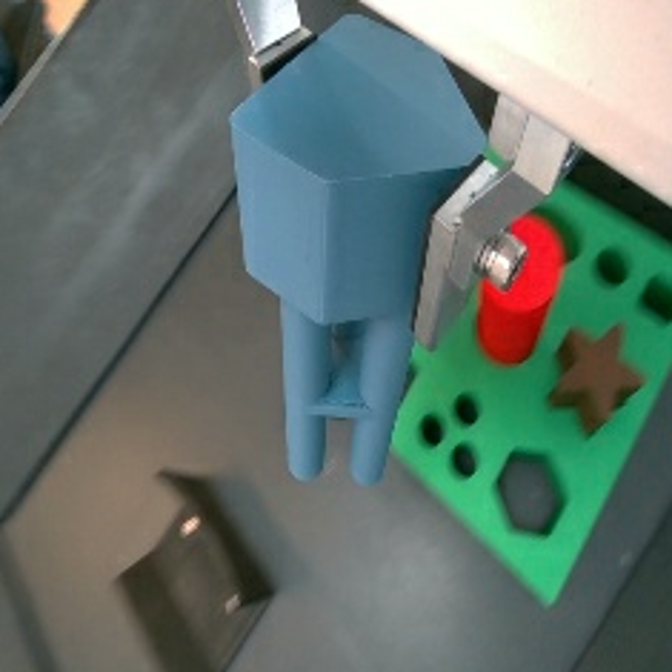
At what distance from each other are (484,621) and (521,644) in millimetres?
31

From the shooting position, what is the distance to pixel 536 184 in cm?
9.2

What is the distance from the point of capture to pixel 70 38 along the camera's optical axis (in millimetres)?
473

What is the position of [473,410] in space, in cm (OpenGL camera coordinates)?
(12.7, -5.2, -41.2)

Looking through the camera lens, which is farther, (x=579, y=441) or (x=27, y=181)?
(x=27, y=181)

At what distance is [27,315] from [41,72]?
20.0cm

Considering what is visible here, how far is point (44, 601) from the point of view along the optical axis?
1.628 feet

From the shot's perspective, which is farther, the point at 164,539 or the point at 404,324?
the point at 164,539

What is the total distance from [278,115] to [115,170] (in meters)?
0.459

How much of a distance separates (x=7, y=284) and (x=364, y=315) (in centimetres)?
51.7

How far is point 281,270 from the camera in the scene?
13.8 centimetres

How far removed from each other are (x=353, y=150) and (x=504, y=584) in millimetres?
356

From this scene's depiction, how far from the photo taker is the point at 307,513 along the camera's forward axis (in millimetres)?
439

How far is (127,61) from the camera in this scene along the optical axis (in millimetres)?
492

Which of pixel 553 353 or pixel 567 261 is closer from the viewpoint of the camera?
pixel 553 353

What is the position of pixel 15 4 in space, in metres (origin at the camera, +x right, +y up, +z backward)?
(-0.500, 0.388, -0.686)

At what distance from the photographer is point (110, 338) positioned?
0.531 meters

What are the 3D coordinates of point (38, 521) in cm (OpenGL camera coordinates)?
(-34.8, -16.3, -52.1)

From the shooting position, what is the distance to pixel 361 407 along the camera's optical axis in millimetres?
184

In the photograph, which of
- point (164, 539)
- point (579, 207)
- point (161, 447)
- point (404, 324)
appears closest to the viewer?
point (404, 324)

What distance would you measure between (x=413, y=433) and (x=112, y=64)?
1.442ft

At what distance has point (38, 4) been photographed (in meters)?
0.647

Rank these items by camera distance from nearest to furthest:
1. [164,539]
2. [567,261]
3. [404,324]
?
[404,324] < [567,261] < [164,539]
